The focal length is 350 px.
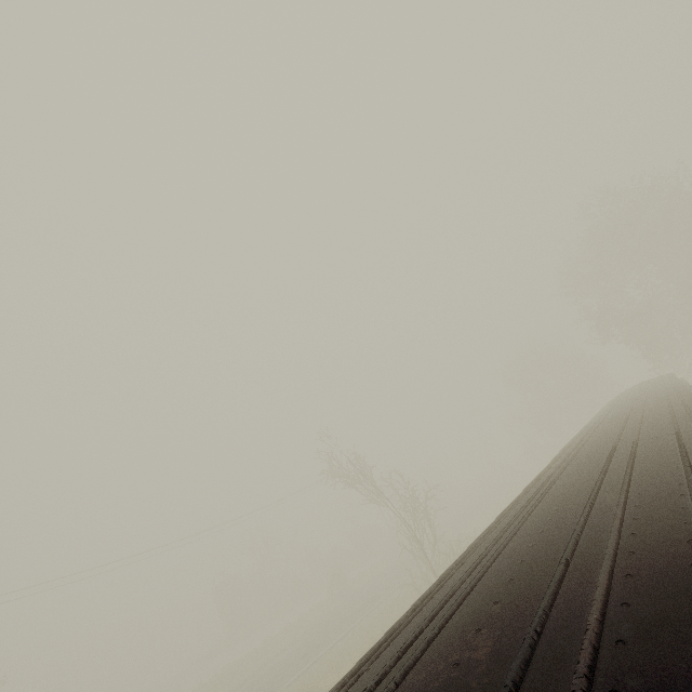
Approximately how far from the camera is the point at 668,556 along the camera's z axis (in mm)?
2219

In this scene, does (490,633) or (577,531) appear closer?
(490,633)

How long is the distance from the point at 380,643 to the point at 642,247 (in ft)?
109

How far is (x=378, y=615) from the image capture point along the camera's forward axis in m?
22.8

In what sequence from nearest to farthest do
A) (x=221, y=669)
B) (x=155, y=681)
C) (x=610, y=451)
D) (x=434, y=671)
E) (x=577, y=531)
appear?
(x=434, y=671), (x=577, y=531), (x=610, y=451), (x=221, y=669), (x=155, y=681)

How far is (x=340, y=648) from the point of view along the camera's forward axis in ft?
68.2

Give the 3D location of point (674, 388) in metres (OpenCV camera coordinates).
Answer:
(10.33, 1.34, 10.89)

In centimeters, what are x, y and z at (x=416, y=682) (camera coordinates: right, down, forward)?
(42, 199, 204)

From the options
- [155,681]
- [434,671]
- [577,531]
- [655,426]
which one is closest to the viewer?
[434,671]

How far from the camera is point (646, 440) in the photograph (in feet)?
17.9

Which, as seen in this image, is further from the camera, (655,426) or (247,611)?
(247,611)

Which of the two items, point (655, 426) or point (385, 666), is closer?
point (385, 666)

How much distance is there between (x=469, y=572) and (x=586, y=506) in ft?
4.46

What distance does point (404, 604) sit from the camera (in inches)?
859

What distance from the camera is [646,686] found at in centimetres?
140

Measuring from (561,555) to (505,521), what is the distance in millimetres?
2553

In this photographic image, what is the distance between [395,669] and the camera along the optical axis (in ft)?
7.89

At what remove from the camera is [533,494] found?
5.46 m
